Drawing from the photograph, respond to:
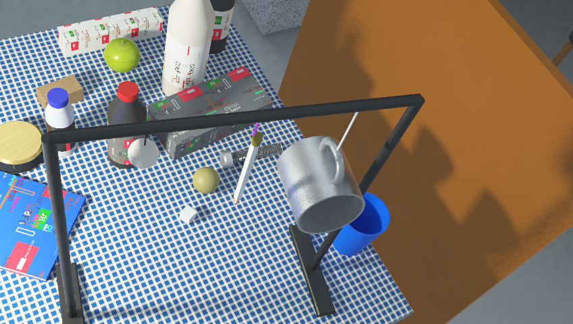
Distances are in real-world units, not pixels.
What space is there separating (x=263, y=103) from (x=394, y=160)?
1.380 ft

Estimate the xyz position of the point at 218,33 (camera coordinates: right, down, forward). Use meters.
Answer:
(-0.129, -0.244, 1.216)

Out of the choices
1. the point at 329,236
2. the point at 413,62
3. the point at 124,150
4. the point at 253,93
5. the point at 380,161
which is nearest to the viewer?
the point at 380,161

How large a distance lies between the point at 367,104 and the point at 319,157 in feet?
0.418

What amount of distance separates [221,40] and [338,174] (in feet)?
1.965

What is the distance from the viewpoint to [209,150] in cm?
113.9

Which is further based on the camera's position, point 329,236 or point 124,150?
point 124,150

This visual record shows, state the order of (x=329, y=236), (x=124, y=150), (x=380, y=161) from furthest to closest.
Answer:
(x=124, y=150), (x=329, y=236), (x=380, y=161)

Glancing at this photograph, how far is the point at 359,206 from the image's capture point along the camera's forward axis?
787 millimetres

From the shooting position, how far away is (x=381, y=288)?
1067 mm

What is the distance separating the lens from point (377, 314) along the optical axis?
1.040m

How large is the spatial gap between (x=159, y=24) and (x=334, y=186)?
2.108ft

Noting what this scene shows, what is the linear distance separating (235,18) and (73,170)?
56.53 inches

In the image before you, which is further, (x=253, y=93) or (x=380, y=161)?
(x=253, y=93)

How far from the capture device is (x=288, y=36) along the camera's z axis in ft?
7.833

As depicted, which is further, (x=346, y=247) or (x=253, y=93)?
(x=253, y=93)

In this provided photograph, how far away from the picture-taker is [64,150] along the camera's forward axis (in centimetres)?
105.3

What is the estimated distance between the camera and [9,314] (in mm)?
910

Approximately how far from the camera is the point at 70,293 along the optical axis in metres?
0.839

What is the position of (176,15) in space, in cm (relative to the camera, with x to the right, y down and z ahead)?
(-17.6, -23.5, 102.5)

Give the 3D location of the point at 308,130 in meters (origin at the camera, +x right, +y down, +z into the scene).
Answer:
(0.060, -0.086, 1.757)

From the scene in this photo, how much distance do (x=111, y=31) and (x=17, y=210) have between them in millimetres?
383

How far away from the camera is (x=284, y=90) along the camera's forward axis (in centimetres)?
180.8
